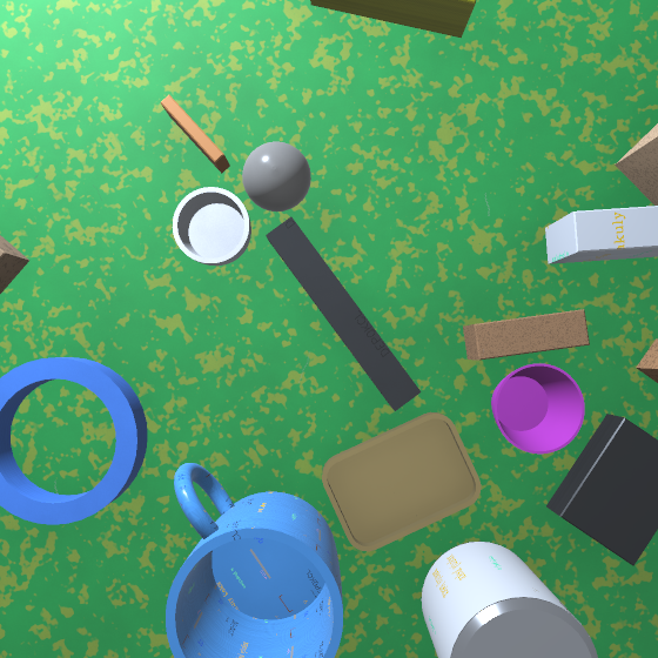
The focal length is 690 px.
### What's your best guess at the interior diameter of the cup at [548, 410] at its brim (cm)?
5 centimeters

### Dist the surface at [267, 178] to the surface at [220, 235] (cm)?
6 centimeters

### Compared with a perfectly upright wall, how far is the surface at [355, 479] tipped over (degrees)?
90°

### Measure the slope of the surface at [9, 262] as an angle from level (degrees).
90°

